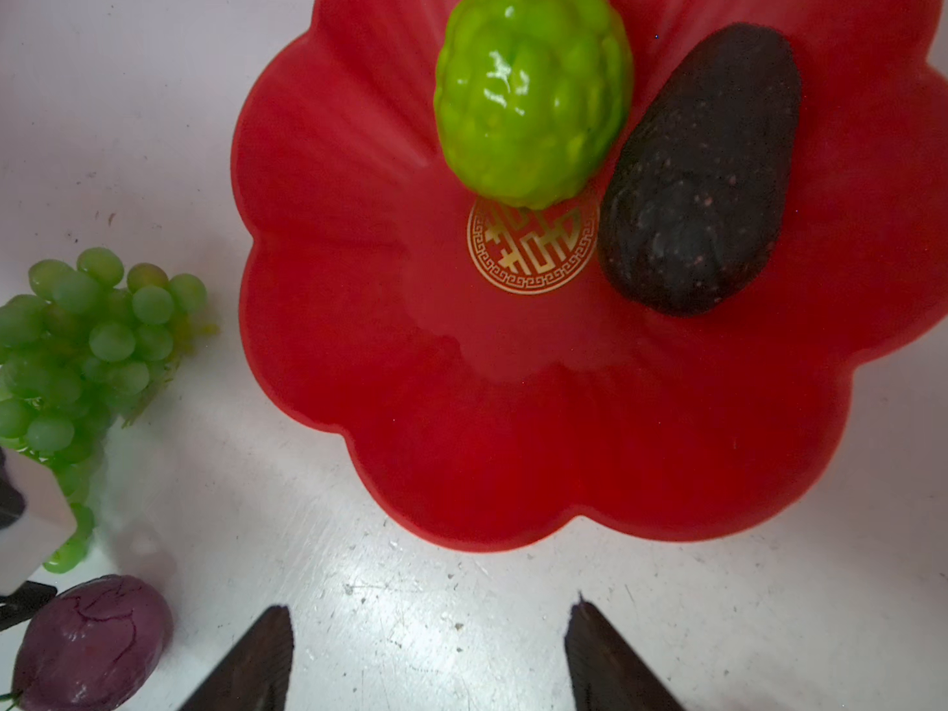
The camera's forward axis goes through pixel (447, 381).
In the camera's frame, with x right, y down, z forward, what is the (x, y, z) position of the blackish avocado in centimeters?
(8.3, -5.4, 13.9)
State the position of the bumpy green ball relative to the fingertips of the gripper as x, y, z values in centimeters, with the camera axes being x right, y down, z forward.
(3.4, -15.4, 5.5)
